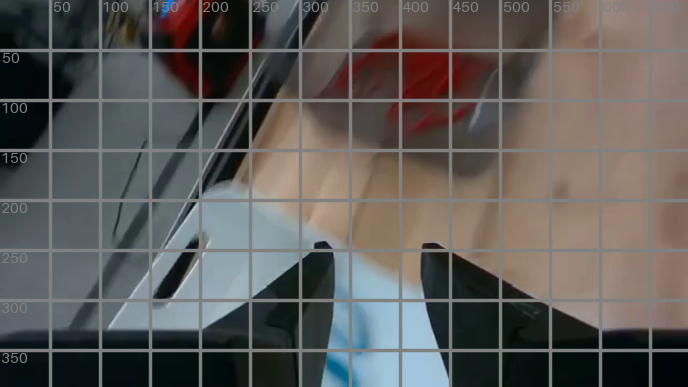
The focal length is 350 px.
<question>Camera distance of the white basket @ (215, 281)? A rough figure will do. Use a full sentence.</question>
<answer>The distance from the camera to the white basket @ (215, 281) is 27 cm.</answer>
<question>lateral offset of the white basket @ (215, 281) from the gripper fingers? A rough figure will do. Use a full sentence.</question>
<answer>I need to move sideways to line up with the white basket @ (215, 281), and the move is 11 cm to the left.</answer>
